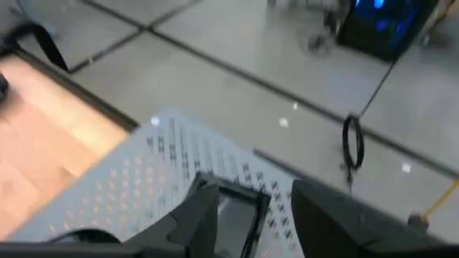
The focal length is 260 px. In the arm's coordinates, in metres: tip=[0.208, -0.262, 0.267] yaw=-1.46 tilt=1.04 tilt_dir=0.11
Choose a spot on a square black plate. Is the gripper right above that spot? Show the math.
Square black plate: at (239, 221)
Where the gripper would land: (242, 255)
Error right in the picture ≈ -0.001 m
Error up in the picture ≈ 0.023 m
Picture right, in the arm's axes = (cos(yaw), sin(yaw)) = (cos(-1.46), sin(-1.46)) = (0.111, -0.994)
Picture up, in the arm's axes = (-sin(yaw), cos(yaw)) = (0.994, 0.111)
Move = error right · picture right + error up · picture up = -0.001 · (0.111, -0.994) + 0.023 · (0.994, 0.111) = (0.023, 0.004) m
Goal = tip + move = (0.208, -0.262) + (0.023, 0.004) = (0.231, -0.258) m
Distance to move = √(0.023² + 0.004²) = 0.023 m
Lined up (within 0.02 m)? 0.023 ≥ 0.02, so no
